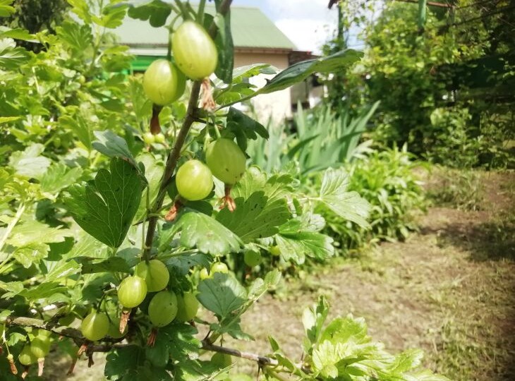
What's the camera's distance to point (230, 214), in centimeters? Around 25.4 centimeters.
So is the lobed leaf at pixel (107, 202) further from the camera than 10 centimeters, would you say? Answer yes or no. Yes.
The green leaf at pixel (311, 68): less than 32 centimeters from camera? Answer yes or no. Yes.
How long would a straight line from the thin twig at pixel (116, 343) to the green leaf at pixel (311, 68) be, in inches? Around 6.1 inches.
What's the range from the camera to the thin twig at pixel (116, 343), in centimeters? Around 27.9 centimeters.
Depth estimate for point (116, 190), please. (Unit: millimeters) Around 252 millimeters.
